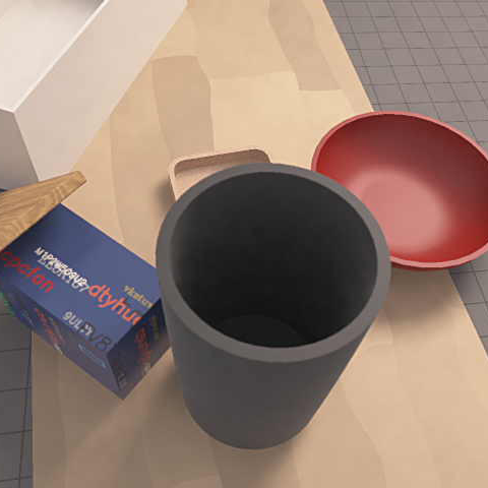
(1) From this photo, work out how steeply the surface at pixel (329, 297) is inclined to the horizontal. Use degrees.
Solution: 88
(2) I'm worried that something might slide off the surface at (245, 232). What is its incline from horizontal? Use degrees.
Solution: 88
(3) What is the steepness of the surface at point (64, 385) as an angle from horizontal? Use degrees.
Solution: 0
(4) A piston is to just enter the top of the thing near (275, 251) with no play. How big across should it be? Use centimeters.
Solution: 7.1
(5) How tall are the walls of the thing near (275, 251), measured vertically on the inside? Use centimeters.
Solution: 11.0
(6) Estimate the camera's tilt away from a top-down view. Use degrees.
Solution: 34
